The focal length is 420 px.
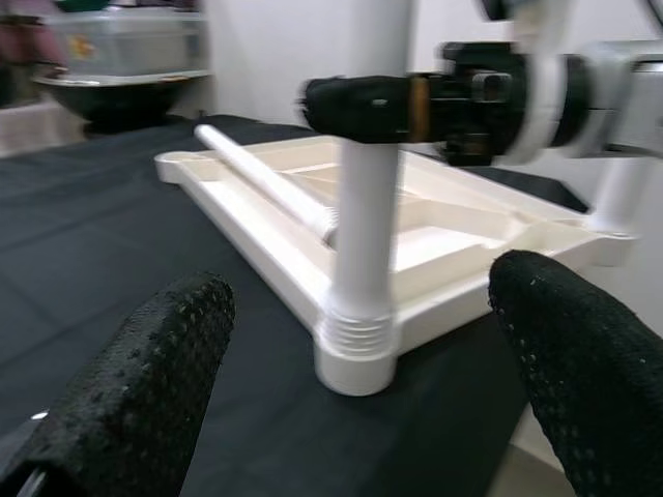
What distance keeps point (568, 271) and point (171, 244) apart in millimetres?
422

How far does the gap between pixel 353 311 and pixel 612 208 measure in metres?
0.341

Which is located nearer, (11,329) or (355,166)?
(355,166)

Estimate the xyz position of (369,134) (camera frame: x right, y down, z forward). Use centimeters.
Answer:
(1.4, -5.0, 19.4)

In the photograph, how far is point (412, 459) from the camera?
23.8 centimetres

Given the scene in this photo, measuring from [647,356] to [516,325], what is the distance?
2.7cm

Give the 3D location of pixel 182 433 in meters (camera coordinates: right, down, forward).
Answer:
(-0.027, 0.033, 0.071)

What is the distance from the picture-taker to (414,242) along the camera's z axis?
450 mm

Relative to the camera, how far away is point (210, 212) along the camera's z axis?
1.626ft

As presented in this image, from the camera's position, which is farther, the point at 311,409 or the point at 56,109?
the point at 56,109

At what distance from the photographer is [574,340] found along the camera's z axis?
0.070 m

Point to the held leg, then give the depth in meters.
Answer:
(356, 352), 0.253 meters

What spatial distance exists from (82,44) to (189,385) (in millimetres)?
1103

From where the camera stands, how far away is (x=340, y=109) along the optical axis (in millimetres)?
189

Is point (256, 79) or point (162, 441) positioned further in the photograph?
point (256, 79)

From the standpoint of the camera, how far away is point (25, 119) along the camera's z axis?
1.035 meters

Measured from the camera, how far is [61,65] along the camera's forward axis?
1031mm

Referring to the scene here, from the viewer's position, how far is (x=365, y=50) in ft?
0.619
